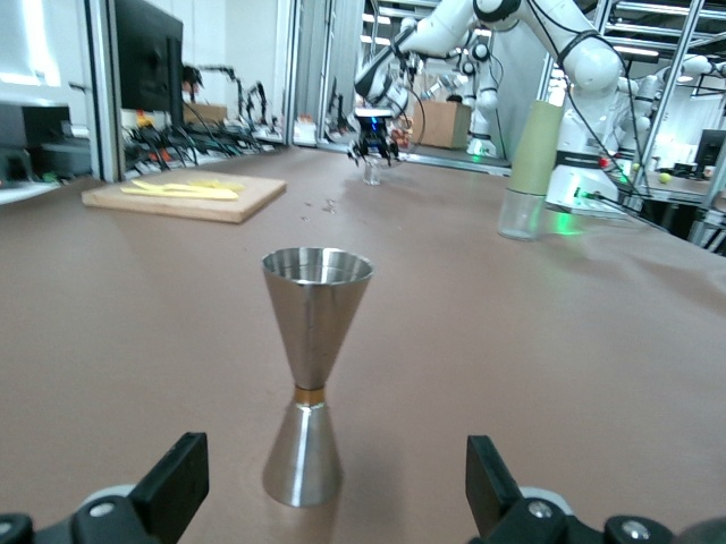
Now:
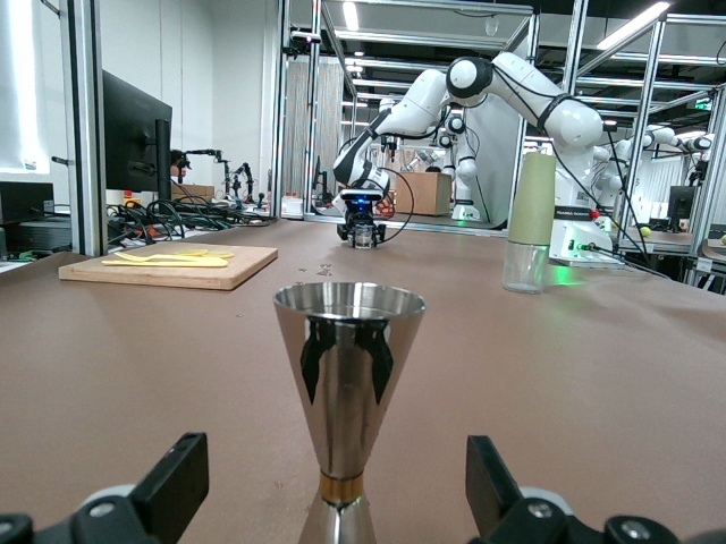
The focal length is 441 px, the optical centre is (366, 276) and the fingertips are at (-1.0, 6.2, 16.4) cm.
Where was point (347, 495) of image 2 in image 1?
[313, 401]
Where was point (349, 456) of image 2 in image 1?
[313, 375]
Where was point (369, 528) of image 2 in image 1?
[329, 424]
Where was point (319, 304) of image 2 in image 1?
[296, 264]
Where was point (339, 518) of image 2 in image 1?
[307, 416]
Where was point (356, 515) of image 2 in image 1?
[319, 414]
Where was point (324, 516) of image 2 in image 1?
[296, 414]
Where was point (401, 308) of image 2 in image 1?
[357, 271]
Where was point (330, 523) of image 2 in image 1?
[300, 419]
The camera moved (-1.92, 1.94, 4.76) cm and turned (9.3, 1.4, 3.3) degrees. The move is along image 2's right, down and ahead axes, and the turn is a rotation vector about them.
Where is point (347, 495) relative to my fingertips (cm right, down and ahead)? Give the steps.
In image 1: (313, 401)
Lens distortion: small
With the camera's turn undone = (313, 401) rotated by (-9.3, -1.4, -3.3) degrees = (308, 487)
Parallax in x = 308 − 347 = -39 px
Pixels from centre = 308 − 366 = -58 px
Depth = (focal length × move right − pixels from centre × move ahead) ÷ parallax = (441 × (-1.92) − (-58) × 4.76) ÷ (-39) = (-846.72 − (-276.08)) ÷ (-39) = -570.64 ÷ (-39) = 14.6 cm
Right of the camera = (x − centre x) × depth ÷ focal length = (347 − 366) × 14.6 ÷ 441 = -0.6 cm
Down from the camera = (y − centre y) × depth ÷ focal length = (495 − 276) × 14.6 ÷ 441 = 7.3 cm
From the fingertips = (right, down, depth) − fingertips = (-0.6, 7.3, 14.6) − (-1.0, 6.2, 16.4) = (0.4, 1.1, -1.8) cm
Would the fingertips close on that exact spot? yes
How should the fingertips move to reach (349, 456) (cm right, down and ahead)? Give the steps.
In image 1: (313, 375)
Lens distortion: small
With the camera's turn undone = (313, 375) rotated by (-9.3, -1.4, -3.3) degrees = (307, 458)
Parallax in x = 307 − 349 = -42 px
Pixels from centre = 307 − 366 = -59 px
Depth = (focal length × move right − pixels from centre × move ahead) ÷ parallax = (441 × (-1.92) − (-59) × 4.76) ÷ (-42) = (-846.72 − (-280.84)) ÷ (-42) = -565.88 ÷ (-42) = 13.5 cm
Right of the camera = (x − centre x) × depth ÷ focal length = (349 − 366) × 13.5 ÷ 441 = -0.5 cm
Down from the camera = (y − centre y) × depth ÷ focal length = (456 − 276) × 13.5 ÷ 441 = 5.5 cm
From the fingertips = (right, down, depth) − fingertips = (-0.5, 5.5, 13.5) − (-1.0, 6.2, 16.4) = (0.5, -0.7, -2.9) cm
Would the fingertips close on that exact spot? maybe
